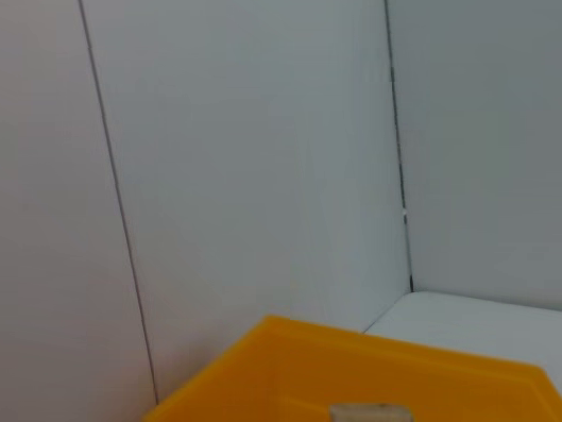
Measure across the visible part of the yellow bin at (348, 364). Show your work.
True span ≈ 19.8 cm
Opposite edges: (204, 369), (542, 369)
Span in pixels = 542 - 204 = 338 px
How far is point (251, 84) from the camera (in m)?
0.520
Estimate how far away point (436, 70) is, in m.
0.678
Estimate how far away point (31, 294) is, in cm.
37.6
